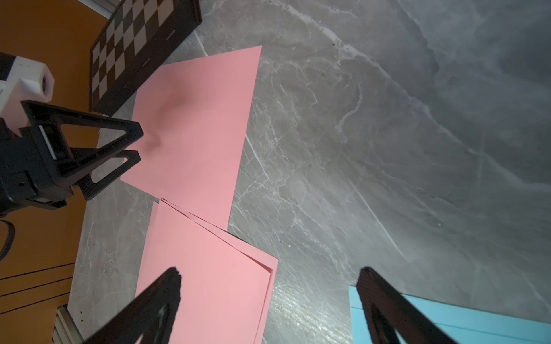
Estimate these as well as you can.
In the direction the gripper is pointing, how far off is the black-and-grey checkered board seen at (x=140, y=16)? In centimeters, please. 33.7cm
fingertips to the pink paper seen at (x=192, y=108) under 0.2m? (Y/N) N
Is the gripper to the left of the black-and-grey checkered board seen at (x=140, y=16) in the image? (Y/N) N
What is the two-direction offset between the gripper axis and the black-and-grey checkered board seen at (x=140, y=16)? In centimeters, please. 22.3cm to the left and 15.7cm up
